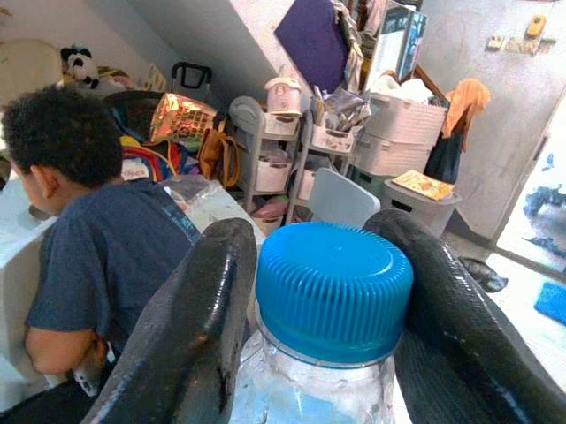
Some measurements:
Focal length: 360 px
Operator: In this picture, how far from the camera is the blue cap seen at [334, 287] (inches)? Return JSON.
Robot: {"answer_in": 2.6}
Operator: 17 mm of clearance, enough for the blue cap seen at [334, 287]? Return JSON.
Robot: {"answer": false}
